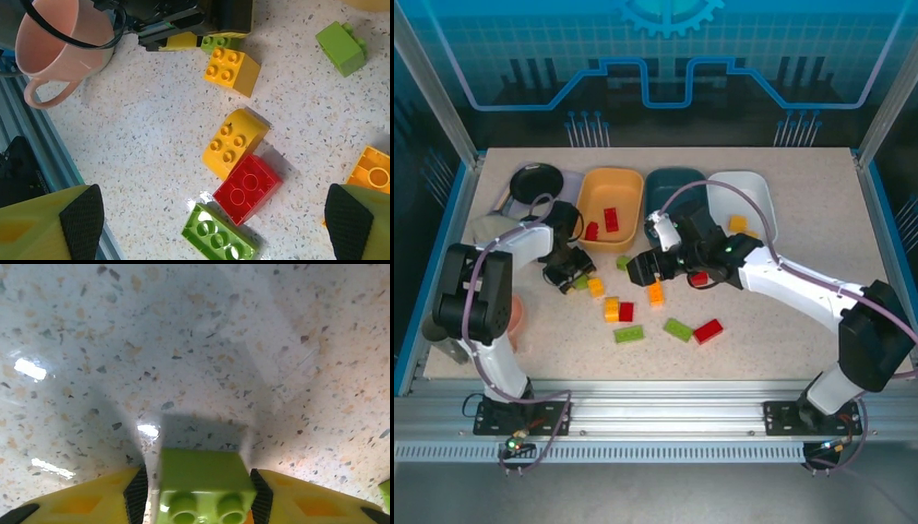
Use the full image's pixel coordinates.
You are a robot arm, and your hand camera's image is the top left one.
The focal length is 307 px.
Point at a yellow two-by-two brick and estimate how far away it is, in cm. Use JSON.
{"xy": [231, 70], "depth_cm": 25.6}
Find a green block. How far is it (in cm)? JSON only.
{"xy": [341, 47], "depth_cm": 22.3}
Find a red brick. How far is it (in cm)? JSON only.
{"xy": [247, 187], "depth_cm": 24.1}
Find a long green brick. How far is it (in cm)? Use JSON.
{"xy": [217, 238], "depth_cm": 25.6}
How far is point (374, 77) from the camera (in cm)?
23.5
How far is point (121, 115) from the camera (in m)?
0.360
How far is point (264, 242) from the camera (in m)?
0.245
